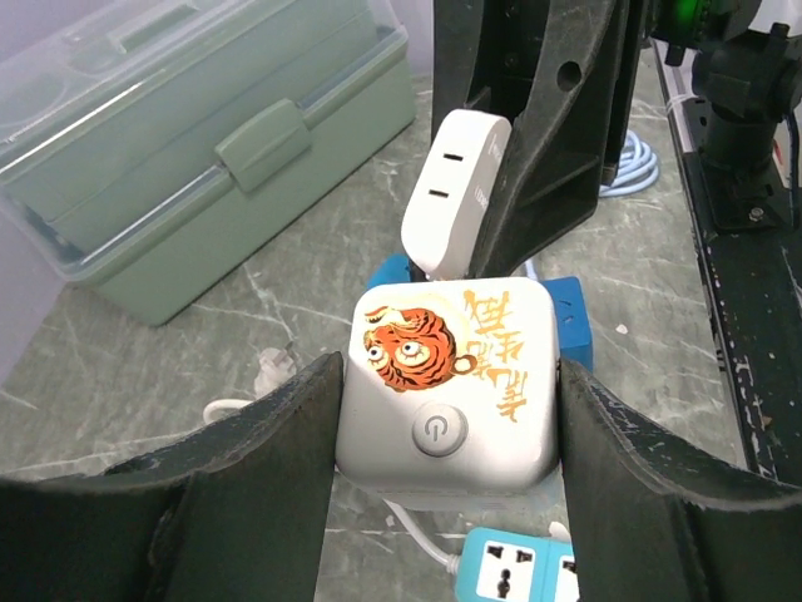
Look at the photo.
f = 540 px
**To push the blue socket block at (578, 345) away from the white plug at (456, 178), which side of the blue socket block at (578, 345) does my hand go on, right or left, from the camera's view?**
left

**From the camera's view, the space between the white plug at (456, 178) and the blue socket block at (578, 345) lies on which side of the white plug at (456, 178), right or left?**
right

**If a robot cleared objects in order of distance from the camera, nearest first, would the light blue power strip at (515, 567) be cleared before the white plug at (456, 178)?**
no

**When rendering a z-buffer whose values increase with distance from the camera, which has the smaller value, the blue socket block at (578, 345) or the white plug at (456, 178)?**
the white plug

